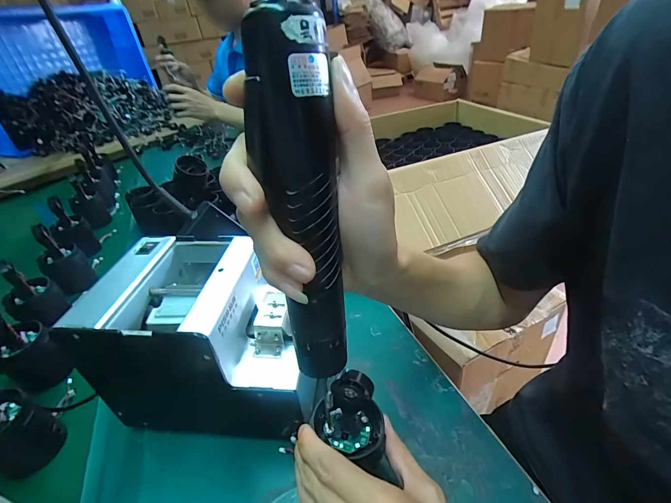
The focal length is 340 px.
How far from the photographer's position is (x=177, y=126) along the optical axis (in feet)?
3.84

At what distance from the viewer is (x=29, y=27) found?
111.1 centimetres

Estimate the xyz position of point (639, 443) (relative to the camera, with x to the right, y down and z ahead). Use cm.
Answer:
(20.6, 13.0, 22.9)

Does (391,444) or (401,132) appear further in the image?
(401,132)

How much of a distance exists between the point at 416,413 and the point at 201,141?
1.01 meters

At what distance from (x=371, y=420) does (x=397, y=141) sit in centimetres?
91.7

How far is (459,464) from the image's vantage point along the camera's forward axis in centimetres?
28.7

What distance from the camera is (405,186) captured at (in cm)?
68.0

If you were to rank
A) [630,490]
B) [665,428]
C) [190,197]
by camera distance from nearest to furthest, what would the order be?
1. [665,428]
2. [630,490]
3. [190,197]

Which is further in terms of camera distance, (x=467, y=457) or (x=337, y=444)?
(x=467, y=457)

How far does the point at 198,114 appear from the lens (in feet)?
3.16

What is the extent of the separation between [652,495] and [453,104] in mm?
1059

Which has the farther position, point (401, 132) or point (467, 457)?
point (401, 132)

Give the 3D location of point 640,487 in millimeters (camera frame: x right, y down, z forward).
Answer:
(222, 171, 246)

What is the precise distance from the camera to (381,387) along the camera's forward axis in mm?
355

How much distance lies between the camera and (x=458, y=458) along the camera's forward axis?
0.954ft

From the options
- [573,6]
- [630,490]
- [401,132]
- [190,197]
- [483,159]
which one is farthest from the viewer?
[573,6]

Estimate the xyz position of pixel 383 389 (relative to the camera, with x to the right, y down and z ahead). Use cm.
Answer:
(4.9, 14.4, 35.2)

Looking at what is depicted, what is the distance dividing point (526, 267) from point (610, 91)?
0.16 meters

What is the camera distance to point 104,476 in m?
0.30

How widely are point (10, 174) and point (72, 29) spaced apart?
2.212 feet

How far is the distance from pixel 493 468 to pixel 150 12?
9.281ft

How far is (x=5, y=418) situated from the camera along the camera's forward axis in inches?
12.04
